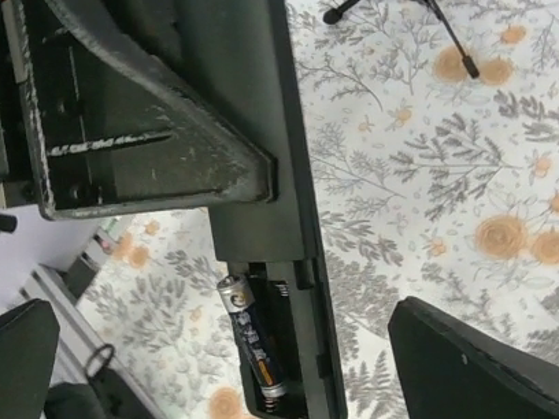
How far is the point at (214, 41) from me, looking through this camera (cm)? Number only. 17.8
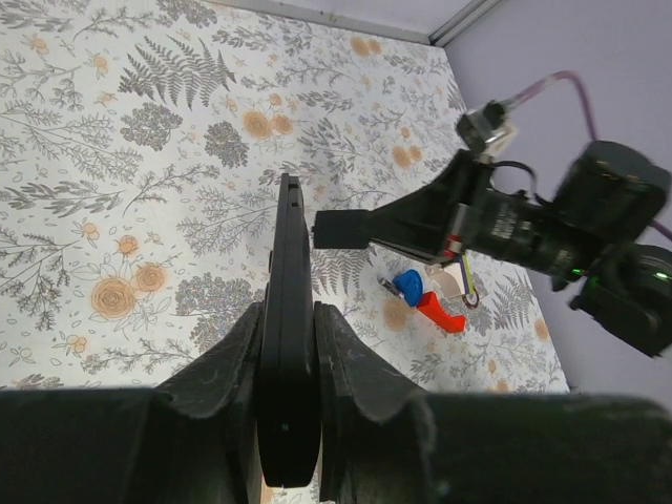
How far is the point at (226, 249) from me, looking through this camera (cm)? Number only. 50.3
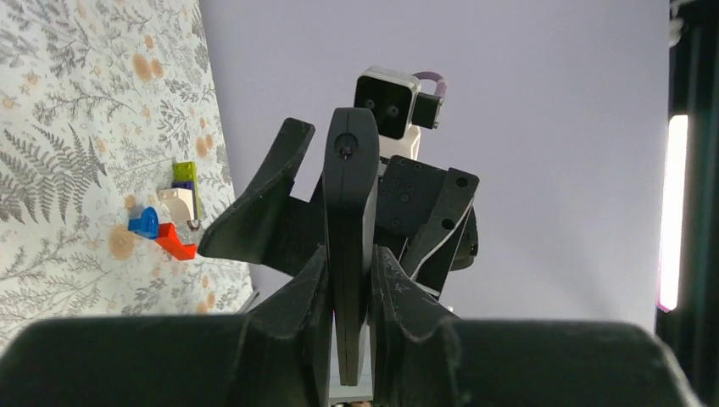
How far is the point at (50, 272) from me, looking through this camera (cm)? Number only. 35.8
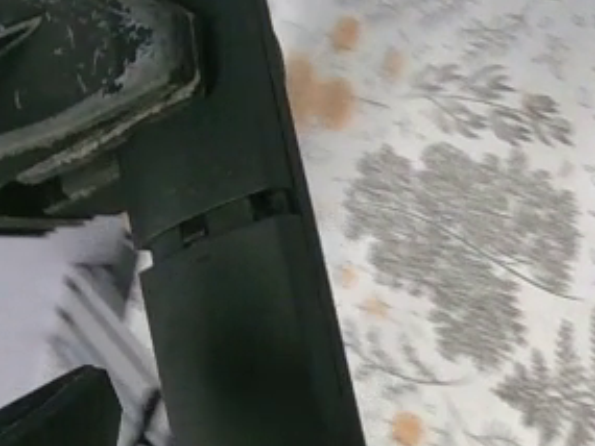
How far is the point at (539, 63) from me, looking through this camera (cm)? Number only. 40.5
